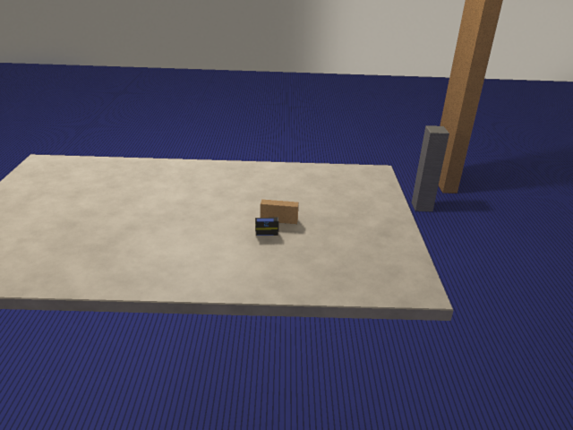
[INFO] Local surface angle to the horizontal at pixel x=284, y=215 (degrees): 90
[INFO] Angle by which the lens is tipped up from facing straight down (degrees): 59
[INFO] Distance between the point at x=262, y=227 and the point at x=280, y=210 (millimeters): 73
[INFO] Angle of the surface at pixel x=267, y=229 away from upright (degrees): 0
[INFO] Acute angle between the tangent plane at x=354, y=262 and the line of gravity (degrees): 90
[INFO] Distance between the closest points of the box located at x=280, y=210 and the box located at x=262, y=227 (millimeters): 38
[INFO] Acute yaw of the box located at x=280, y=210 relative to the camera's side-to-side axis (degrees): 6
